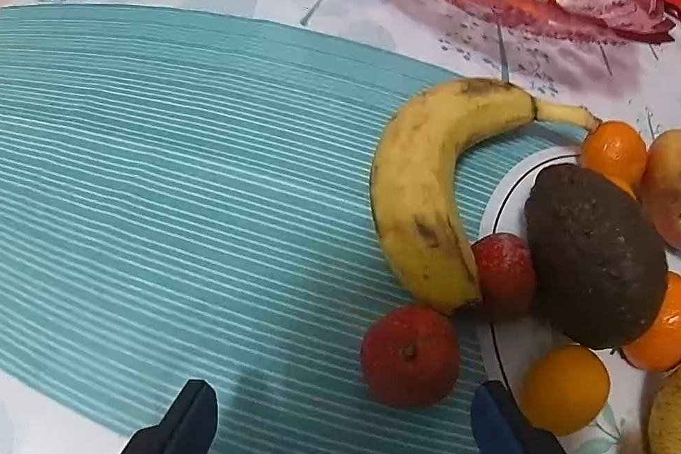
What's the spatial distance between the banana @ (416,218) and the small dark red apple @ (505,268)?
(A) 19.4 centimeters
(B) 3.6 centimeters
(C) 11.0 centimeters
(D) 6.3 centimeters
Answer:
(B) 3.6 centimeters
What's the span of the small dark red apple @ (505,268) along its longest direction?
(A) 4.6 centimeters
(B) 3.1 centimeters
(C) 2.1 centimeters
(D) 1.5 centimeters
Answer:
(B) 3.1 centimeters
